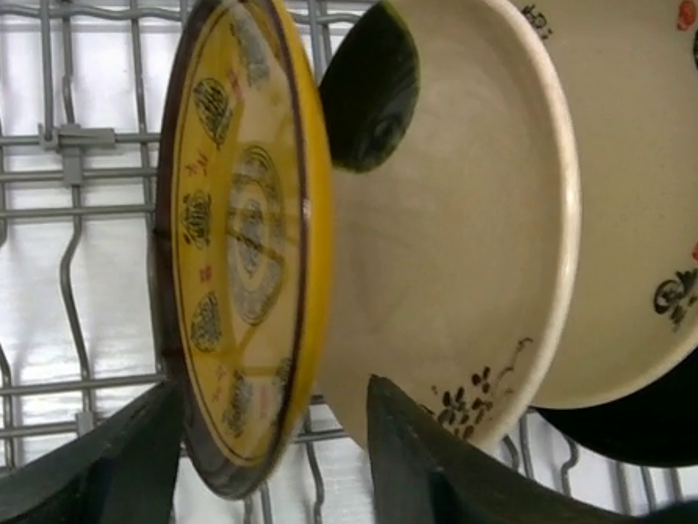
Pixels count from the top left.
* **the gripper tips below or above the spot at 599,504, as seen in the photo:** above
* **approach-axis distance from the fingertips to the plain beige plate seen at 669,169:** 64 millimeters
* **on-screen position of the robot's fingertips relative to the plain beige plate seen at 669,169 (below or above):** below
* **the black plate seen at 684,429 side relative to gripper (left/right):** right
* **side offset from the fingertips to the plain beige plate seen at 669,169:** right: 113 millimeters
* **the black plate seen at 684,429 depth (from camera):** 195 millimeters
